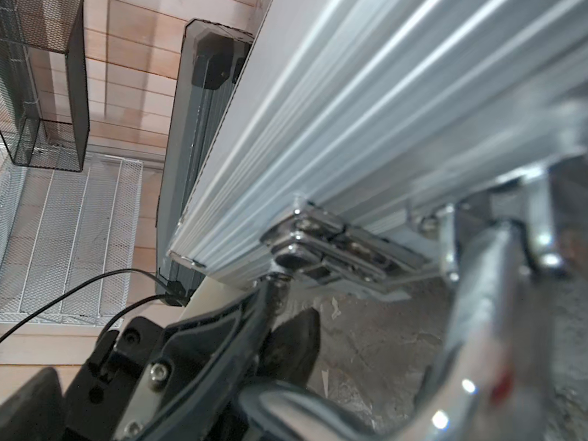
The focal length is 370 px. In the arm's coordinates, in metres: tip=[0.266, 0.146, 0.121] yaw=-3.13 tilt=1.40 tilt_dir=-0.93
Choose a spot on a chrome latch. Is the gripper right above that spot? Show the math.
Chrome latch: pixel (328, 247)
Spot straight below the gripper: (268, 388)
Gap right in the picture ≈ 0.026 m
Gap up in the picture ≈ 0.029 m
Picture right, in the arm's axes = (cos(yaw), sin(yaw)) = (cos(-3.13), sin(-3.13)) = (-1.000, -0.012)
Picture up, in the arm's axes = (-sin(yaw), cos(yaw)) = (0.012, -1.000)
Move = gap right × picture right + gap up × picture up = 0.026 × (-1.000, -0.012) + 0.029 × (0.012, -1.000) = (-0.026, -0.029) m
Goal = tip + move = (0.266, 0.146) + (-0.026, -0.029) = (0.240, 0.117) m
Length of the move = √((-0.026)² + (-0.029)²) = 0.039 m
Lined up (within 0.02 m)? 0.039 ≥ 0.02, so no
